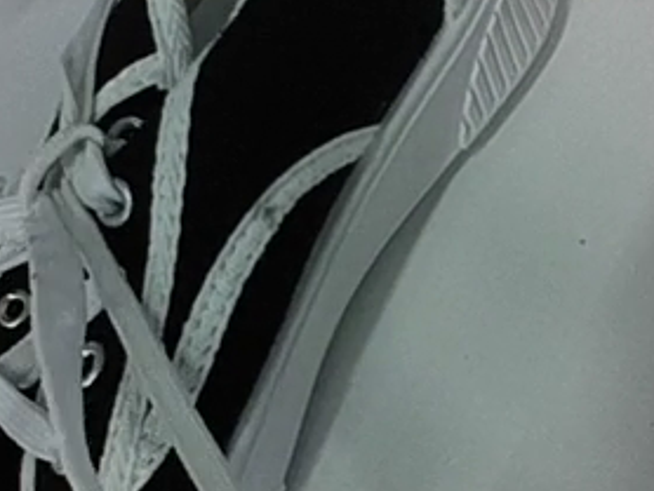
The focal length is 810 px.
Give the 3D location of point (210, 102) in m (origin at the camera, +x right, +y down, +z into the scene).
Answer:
(-0.019, -0.023, 0.131)

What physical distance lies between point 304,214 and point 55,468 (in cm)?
6.2

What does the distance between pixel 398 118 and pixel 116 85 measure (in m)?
0.054

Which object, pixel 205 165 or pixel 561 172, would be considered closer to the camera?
pixel 205 165

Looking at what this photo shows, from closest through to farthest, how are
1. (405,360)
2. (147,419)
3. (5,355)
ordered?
1. (147,419)
2. (5,355)
3. (405,360)

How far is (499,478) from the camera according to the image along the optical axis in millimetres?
155

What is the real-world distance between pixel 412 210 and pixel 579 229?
0.039 m

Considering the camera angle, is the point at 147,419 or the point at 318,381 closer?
the point at 147,419

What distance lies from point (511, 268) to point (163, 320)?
0.267ft

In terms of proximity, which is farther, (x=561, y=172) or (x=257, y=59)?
(x=561, y=172)

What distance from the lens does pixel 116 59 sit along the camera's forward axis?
0.154 m

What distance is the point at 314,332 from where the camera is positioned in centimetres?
15.3

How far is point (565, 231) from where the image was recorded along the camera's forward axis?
6.86 inches

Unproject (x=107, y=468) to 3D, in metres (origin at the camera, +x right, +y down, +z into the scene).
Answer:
(-0.037, 0.037, 0.128)

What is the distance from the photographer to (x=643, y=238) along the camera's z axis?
0.168 meters

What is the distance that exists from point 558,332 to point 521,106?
5.9cm

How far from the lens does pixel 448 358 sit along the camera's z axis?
0.170 metres

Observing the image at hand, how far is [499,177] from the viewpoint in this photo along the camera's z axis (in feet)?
0.609

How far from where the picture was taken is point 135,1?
0.531 feet

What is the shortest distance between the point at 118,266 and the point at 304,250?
32 millimetres

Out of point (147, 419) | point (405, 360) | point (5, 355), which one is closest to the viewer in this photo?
point (147, 419)

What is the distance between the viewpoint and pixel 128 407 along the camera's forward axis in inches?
5.05

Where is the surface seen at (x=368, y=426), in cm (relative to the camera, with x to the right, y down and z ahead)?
(0.9, 3.8, 16.9)
